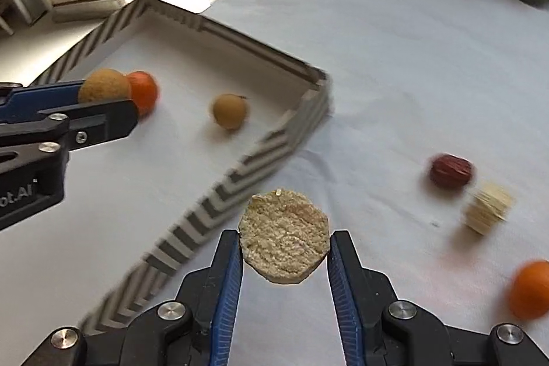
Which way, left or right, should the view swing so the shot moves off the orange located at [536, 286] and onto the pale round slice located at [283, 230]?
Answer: left
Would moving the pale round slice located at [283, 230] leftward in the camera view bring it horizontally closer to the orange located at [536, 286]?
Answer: no
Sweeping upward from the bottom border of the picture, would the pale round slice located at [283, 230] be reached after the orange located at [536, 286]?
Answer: yes
